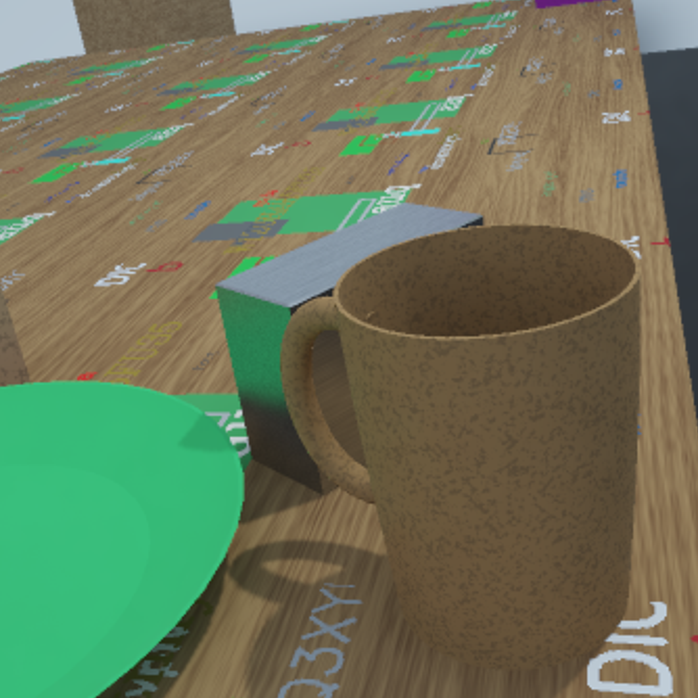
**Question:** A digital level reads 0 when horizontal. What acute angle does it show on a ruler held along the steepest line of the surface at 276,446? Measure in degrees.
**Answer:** ~90°

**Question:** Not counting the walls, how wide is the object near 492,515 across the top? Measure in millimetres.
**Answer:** ~75 mm

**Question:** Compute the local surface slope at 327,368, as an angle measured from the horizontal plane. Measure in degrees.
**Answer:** ~90°

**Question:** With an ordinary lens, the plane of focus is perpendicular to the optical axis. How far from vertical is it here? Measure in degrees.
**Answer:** ~25°

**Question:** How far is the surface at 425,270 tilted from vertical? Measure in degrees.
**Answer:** ~1°

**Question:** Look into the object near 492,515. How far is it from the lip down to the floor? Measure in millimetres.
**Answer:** ~96 mm

